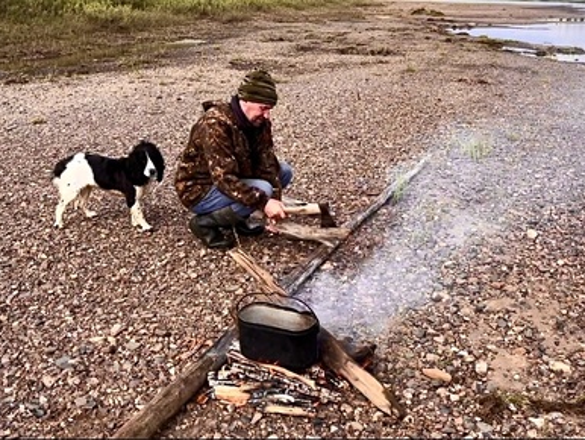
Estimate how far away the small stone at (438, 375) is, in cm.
398.2
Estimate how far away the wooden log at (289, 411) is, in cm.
359.6
